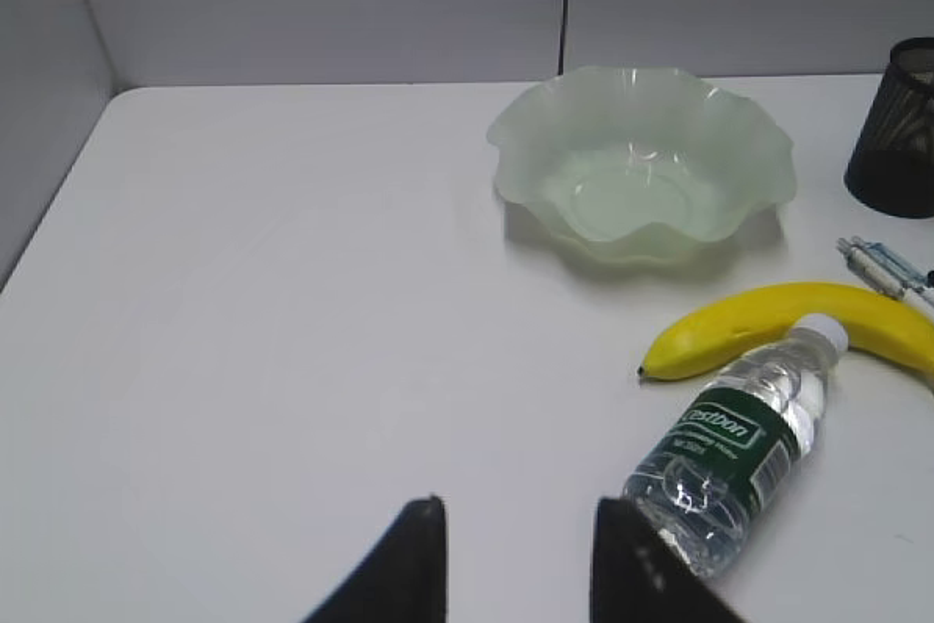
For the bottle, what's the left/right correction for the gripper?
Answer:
right by 0.092 meters
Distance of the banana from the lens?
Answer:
0.465 meters
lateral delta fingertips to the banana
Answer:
right by 0.225 meters
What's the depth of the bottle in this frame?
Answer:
0.353 meters
